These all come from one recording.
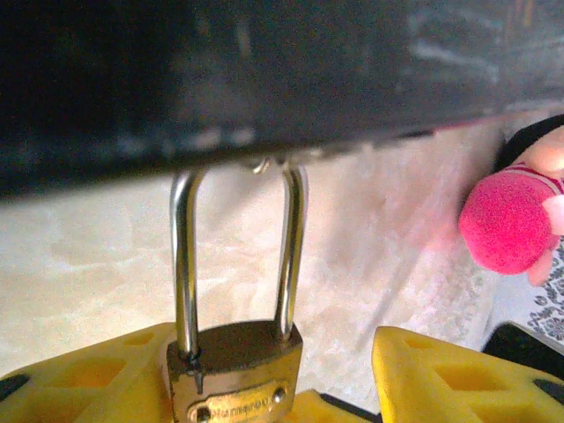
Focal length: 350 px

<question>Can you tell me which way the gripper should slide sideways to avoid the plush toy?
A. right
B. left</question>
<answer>B. left</answer>
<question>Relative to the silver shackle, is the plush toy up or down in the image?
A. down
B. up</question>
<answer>B. up</answer>
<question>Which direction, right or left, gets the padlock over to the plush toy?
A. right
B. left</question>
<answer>A. right</answer>
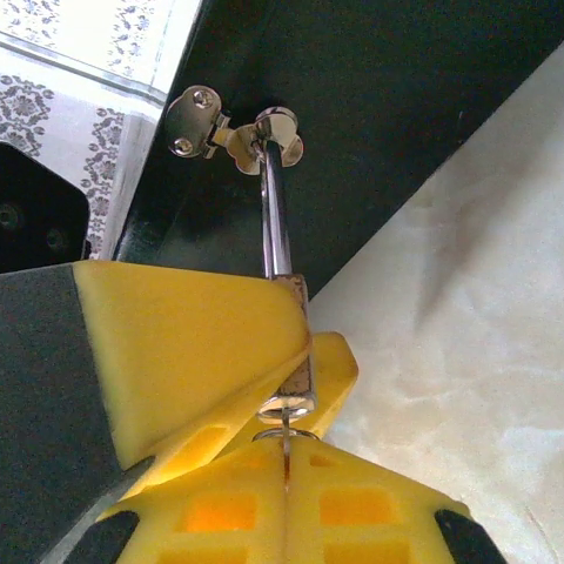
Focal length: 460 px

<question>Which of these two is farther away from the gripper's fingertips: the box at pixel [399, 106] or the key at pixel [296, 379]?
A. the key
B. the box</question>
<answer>B. the box</answer>
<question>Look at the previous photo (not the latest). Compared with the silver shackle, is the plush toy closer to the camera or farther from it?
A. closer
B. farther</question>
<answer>B. farther</answer>
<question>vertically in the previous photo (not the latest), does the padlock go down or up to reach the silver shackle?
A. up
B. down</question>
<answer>A. up</answer>
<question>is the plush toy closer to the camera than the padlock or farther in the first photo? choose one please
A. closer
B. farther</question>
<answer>B. farther</answer>
